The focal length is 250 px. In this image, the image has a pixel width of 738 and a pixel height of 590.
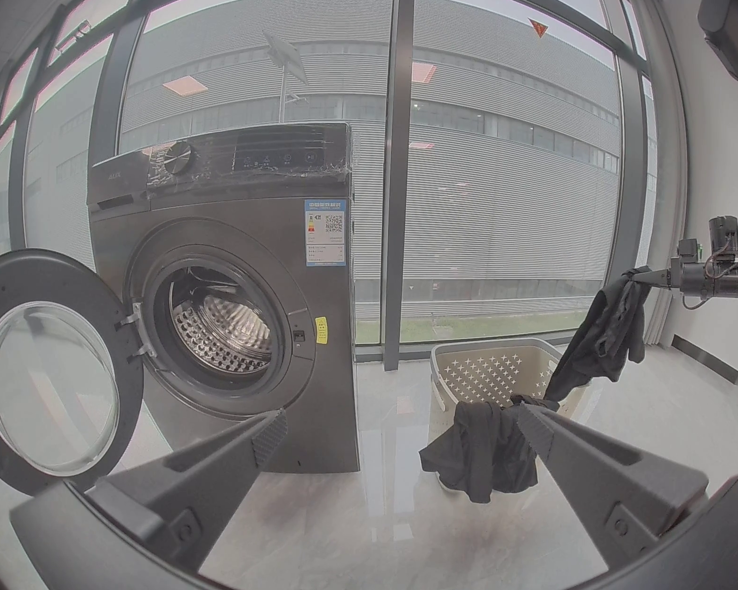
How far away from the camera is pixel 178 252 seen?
40.6 cm

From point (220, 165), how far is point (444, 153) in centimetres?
93.4

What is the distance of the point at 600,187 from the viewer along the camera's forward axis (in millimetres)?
994

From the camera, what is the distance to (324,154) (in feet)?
1.16

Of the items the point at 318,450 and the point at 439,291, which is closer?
the point at 318,450

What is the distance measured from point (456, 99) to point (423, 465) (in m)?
1.34

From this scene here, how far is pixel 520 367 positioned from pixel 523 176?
3.039ft

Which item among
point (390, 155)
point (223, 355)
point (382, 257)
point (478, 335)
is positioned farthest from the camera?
point (478, 335)

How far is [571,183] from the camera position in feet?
3.26

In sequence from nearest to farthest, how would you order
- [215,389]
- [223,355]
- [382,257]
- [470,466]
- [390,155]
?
[470,466], [215,389], [223,355], [390,155], [382,257]

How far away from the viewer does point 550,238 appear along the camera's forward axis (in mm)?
1100

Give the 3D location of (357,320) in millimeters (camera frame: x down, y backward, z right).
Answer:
(126, -1186, -56)

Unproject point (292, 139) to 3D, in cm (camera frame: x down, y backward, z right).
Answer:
(-24.8, -34.7, -12.9)

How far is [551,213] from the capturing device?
3.451ft

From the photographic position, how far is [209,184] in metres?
0.36

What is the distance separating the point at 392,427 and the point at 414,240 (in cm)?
78.2

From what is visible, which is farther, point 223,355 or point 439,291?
point 439,291

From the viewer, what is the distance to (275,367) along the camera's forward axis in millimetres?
487

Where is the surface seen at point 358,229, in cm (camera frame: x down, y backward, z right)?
(-28.3, -104.2, -4.8)

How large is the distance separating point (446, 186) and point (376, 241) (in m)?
0.41

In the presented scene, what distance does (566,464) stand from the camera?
0.06 metres

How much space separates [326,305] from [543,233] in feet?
4.09

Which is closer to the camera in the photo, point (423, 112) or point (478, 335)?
point (423, 112)
